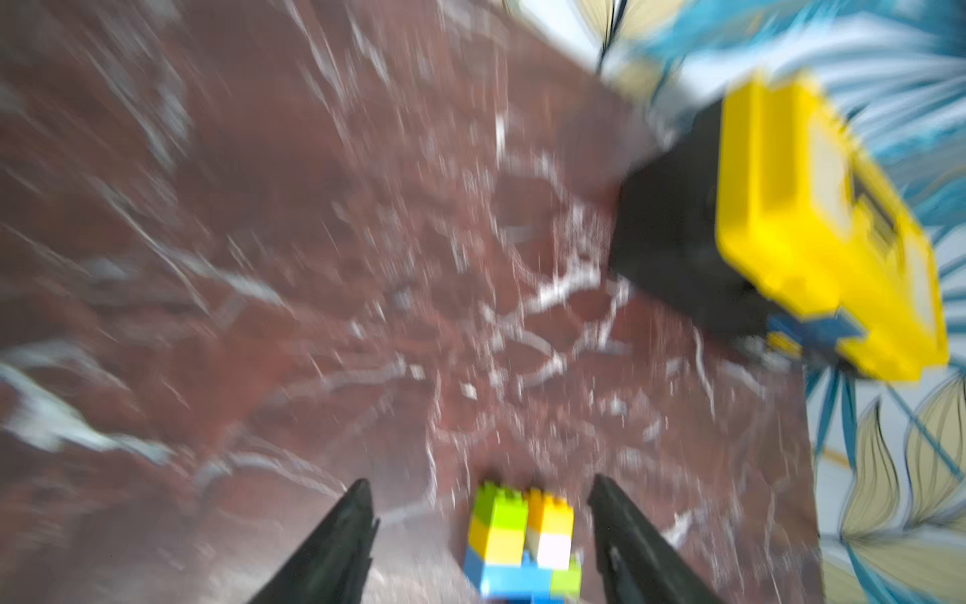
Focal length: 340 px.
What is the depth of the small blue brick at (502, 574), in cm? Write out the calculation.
True size ~ 7.1 cm
Edge pixels: (463, 571), (551, 579)
Apparent size = sqrt((551 - 463)**2 + (579 - 571)**2) = 88 px
Depth = focal length * true size / apparent size = 340 * 7.1 / 88 = 27.4 cm
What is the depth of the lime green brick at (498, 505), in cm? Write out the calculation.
True size ~ 4.2 cm
Edge pixels: (475, 501), (527, 512)
Apparent size = sqrt((527 - 475)**2 + (512 - 501)**2) = 53 px
Depth = focal length * true size / apparent size = 340 * 4.2 / 53 = 26.9 cm
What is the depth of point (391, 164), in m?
0.292
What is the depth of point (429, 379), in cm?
28.0
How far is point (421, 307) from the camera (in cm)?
28.6
